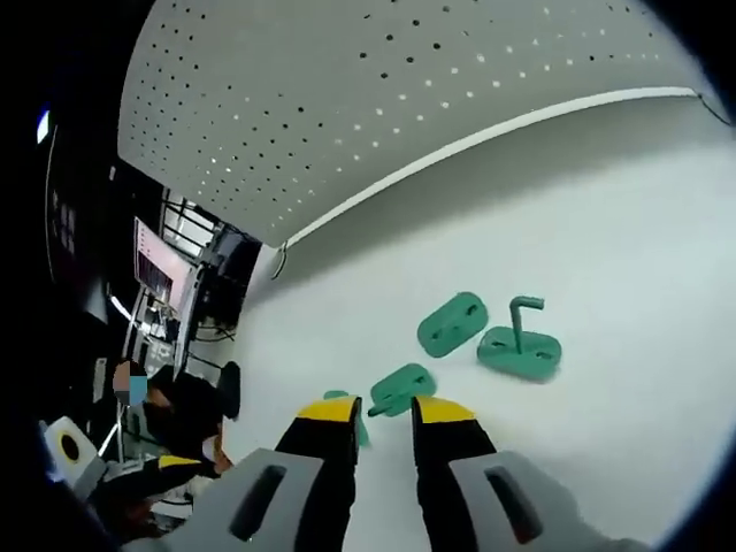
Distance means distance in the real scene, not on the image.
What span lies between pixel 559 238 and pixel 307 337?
237mm

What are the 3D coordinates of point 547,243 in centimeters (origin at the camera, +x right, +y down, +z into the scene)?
(9.8, -2.3, 11.9)

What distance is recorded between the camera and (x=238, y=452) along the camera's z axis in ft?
0.85

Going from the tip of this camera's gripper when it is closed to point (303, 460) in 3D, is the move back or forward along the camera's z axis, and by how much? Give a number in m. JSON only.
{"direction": "back", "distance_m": 0.077}

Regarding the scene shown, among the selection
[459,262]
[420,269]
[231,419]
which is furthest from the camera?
[231,419]

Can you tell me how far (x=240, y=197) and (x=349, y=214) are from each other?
15.7 cm

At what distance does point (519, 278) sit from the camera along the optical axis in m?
0.12

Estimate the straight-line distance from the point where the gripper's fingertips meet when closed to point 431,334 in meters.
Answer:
0.03

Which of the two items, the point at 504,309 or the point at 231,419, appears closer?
the point at 504,309

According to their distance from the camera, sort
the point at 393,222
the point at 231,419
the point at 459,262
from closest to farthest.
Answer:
the point at 459,262
the point at 393,222
the point at 231,419

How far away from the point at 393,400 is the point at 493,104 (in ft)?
0.80

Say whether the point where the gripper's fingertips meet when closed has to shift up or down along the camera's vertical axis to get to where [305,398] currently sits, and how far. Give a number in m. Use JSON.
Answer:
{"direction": "down", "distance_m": 0.055}

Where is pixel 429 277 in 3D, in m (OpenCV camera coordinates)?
(0.033, -0.003, 0.170)

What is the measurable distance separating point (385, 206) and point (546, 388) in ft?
0.70

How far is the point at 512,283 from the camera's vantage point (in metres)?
0.13

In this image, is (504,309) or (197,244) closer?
(504,309)

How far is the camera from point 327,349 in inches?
8.37

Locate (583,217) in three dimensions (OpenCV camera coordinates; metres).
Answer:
(0.122, -0.039, 0.106)

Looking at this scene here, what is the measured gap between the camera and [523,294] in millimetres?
120

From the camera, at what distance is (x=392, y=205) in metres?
0.24

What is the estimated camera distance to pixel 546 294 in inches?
4.34

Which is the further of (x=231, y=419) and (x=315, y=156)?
(x=231, y=419)

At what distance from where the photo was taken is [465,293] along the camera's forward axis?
0.448ft

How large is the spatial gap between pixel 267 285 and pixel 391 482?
1.173ft

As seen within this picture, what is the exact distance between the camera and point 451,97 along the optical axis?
0.15 metres

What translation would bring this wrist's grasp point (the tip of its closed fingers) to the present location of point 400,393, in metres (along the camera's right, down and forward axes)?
(0.000, 0.013, 0.010)

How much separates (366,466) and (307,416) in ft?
0.33
